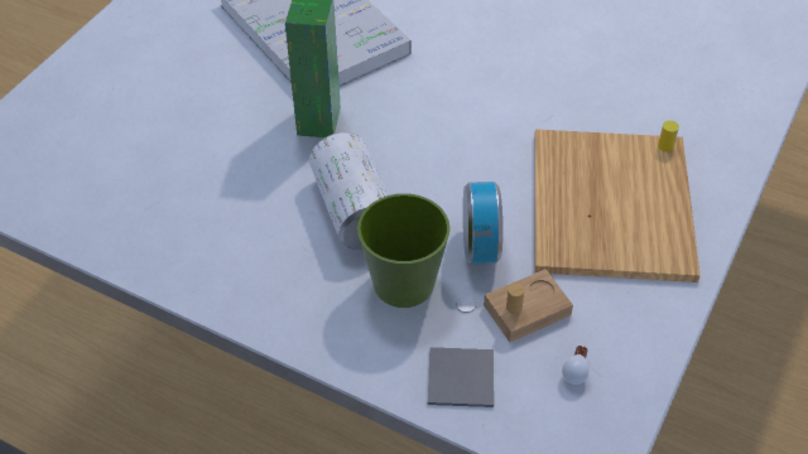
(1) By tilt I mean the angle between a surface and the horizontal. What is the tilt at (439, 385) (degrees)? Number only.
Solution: 0
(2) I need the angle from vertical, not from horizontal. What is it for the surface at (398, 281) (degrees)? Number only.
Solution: 9
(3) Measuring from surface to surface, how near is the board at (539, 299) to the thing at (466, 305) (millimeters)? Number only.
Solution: 8
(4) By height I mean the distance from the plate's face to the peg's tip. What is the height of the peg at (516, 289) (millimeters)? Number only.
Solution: 30
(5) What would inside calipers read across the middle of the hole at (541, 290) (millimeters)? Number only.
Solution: 26
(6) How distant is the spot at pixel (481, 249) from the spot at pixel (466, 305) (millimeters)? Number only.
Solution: 62
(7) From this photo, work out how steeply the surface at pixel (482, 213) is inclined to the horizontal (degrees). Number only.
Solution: 28
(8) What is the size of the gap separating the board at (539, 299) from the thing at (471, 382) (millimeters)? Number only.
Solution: 20
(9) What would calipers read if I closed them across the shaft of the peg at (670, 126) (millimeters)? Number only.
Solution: 18
